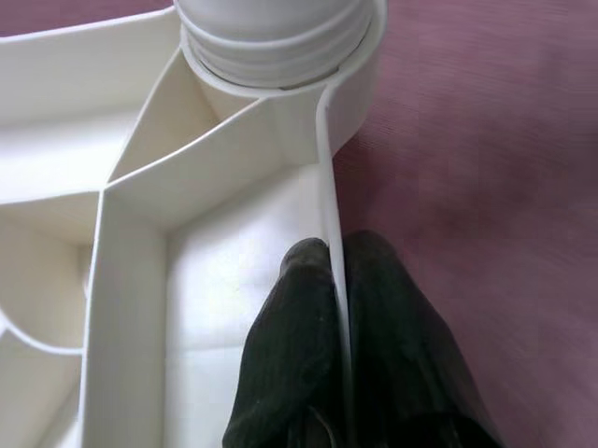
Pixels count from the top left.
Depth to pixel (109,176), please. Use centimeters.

12.4 centimeters

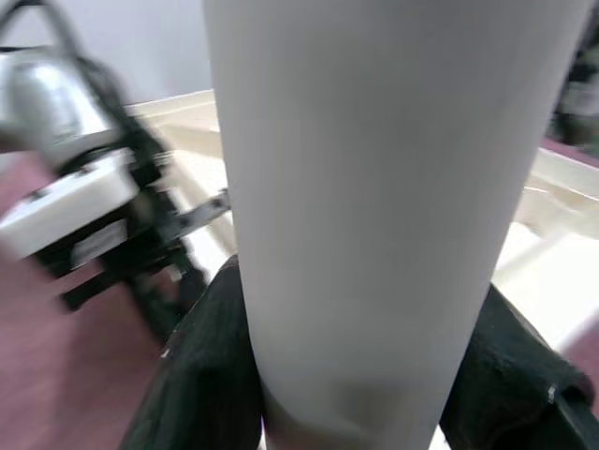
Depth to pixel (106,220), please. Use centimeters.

15.4 centimeters

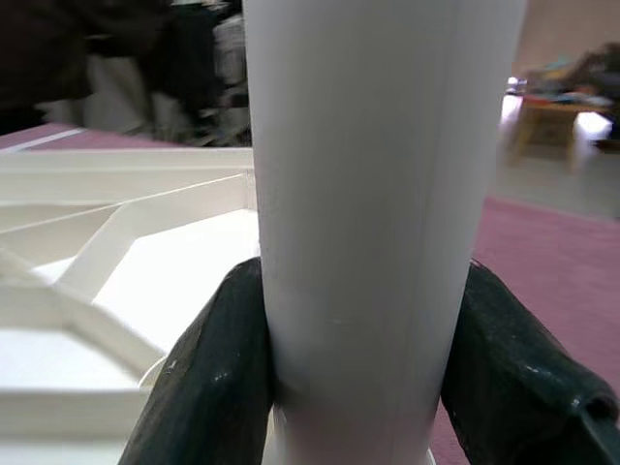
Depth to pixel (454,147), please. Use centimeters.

5.3 centimeters

